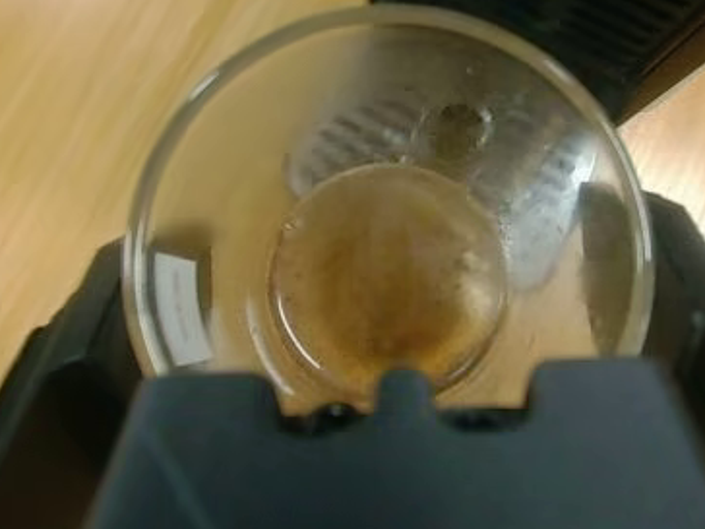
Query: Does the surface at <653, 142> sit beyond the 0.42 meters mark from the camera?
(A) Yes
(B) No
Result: B
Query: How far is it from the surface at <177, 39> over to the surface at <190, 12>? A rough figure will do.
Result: 0.01 meters
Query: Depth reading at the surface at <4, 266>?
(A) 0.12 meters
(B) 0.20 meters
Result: B
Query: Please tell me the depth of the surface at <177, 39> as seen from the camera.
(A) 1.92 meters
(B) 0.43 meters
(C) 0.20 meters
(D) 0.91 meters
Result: C
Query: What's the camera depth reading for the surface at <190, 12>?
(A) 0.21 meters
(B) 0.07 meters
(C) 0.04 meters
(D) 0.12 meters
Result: A
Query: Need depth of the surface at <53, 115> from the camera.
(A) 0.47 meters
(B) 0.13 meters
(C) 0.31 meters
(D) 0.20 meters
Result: D
